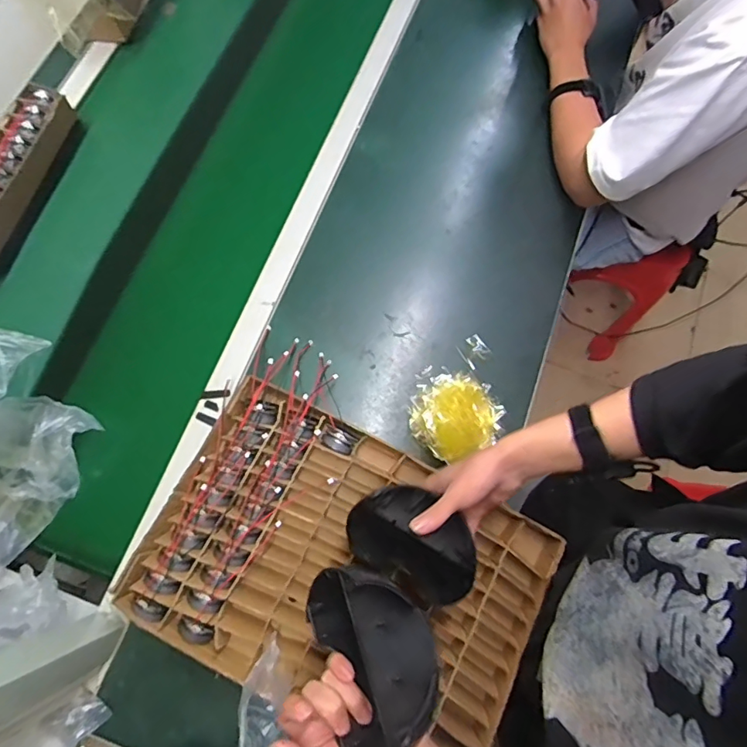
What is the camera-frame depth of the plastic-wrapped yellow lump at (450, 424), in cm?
64.8
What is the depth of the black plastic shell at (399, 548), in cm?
48.6
